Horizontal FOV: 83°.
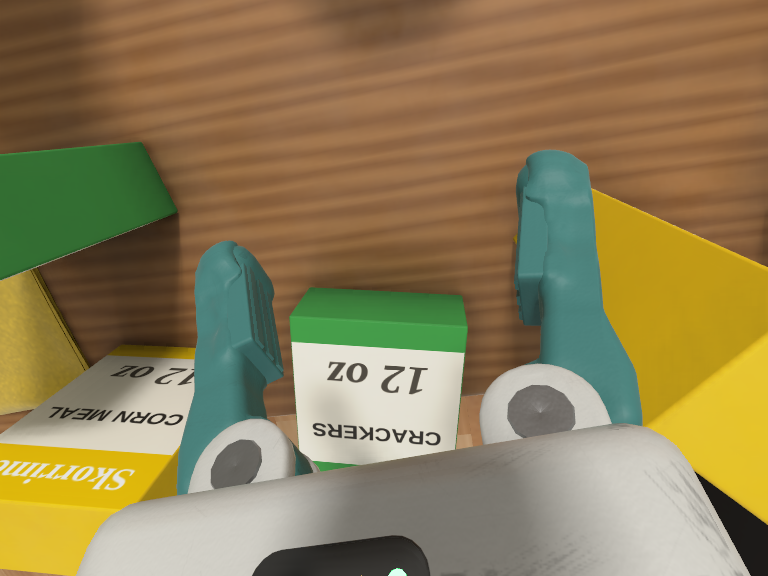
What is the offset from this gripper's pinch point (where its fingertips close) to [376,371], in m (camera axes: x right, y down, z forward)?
(-0.004, 0.070, 0.154)

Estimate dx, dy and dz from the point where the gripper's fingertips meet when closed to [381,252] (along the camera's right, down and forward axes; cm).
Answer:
(-0.1, -0.8, 17.7)

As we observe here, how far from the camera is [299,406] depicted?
292 millimetres

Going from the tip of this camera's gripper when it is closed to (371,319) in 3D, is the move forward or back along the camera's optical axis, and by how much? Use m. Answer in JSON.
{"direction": "forward", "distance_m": 0.143}

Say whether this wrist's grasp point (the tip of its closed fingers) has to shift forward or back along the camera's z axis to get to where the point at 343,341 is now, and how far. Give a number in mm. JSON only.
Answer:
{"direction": "forward", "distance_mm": 148}

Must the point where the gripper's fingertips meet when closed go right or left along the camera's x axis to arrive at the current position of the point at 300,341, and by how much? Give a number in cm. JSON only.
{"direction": "left", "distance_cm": 5.2}

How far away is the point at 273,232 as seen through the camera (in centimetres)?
30.1

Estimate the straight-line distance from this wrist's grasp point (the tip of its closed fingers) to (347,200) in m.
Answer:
0.17

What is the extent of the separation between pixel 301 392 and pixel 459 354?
0.11m

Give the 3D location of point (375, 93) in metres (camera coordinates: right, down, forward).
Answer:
(-0.005, -0.118, 0.262)

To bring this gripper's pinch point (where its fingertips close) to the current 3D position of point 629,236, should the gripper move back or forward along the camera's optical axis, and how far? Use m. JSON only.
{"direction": "forward", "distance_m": 0.048}

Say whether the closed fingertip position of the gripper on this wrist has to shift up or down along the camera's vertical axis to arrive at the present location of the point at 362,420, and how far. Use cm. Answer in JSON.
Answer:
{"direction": "down", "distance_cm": 10.6}

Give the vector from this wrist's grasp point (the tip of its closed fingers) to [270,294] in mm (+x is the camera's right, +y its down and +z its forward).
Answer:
(-33, 18, 5)

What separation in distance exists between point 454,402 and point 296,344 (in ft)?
0.35

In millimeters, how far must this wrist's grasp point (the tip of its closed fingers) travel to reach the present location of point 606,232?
116

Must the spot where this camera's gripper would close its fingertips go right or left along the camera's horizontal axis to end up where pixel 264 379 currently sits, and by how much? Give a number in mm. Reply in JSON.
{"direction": "left", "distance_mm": 28}

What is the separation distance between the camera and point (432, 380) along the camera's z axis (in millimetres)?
274

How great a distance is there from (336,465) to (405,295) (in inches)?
5.16

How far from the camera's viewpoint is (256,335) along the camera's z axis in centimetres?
9.8

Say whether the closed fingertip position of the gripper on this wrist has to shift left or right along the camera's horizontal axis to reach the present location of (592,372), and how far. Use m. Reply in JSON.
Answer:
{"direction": "right", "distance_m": 0.033}
